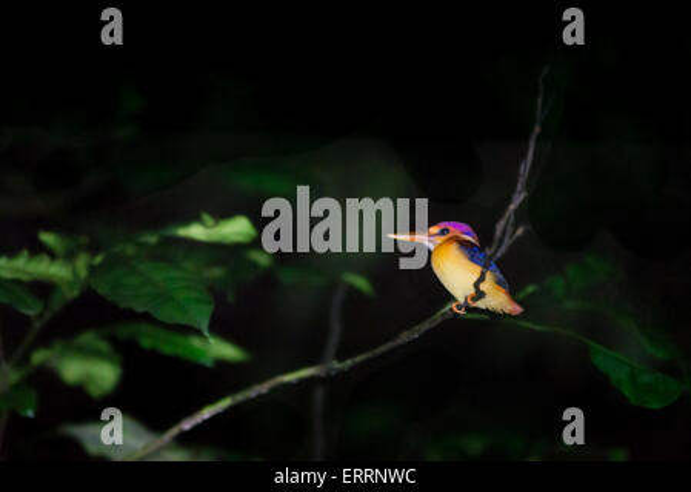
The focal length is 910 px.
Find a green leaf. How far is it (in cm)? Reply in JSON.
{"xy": [137, 442], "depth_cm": 71.3}
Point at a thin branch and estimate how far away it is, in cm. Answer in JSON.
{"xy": [402, 339], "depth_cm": 59.0}
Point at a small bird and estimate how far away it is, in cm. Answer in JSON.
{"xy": [464, 266], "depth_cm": 62.9}
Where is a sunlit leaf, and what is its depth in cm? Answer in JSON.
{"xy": [180, 343], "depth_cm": 65.9}
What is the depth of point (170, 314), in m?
0.547
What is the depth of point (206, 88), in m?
0.687
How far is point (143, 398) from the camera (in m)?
0.771
